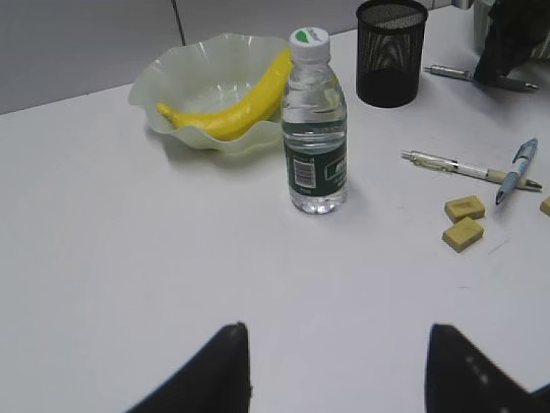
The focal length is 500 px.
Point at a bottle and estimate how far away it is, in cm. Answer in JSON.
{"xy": [312, 101], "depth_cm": 40.9}
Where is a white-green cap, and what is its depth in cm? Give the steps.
Pixel: (308, 41)
Edges: (290, 45), (329, 45)
Span in the image = 329 - 290 = 39 px
Real span ~ 3.0 cm
Depth = focal length * real span / span in the image = 500 * 3.0 / 39 = 38.5 cm
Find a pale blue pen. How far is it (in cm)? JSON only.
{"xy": [527, 150], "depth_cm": 52.5}
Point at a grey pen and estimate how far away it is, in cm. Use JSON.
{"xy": [423, 160], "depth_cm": 53.5}
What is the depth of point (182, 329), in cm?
40.6
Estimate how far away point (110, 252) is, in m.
0.47
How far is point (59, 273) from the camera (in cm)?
45.0
